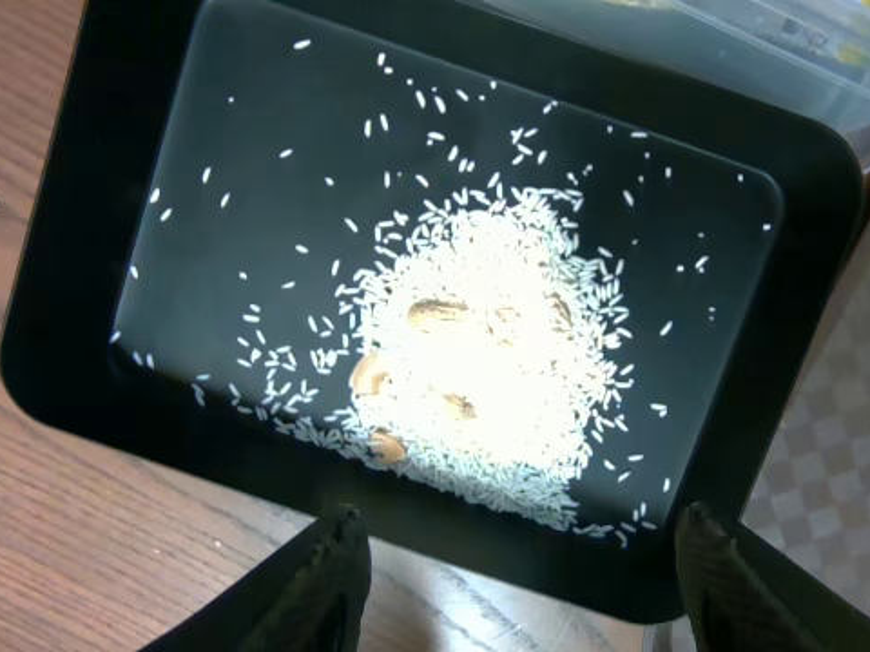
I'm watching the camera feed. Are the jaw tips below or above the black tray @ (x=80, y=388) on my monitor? Below.
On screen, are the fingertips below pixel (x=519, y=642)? No.
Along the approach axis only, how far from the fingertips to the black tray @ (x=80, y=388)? ~12 cm.
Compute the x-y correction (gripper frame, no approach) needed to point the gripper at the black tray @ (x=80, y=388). Left: 17 cm and down: 5 cm.
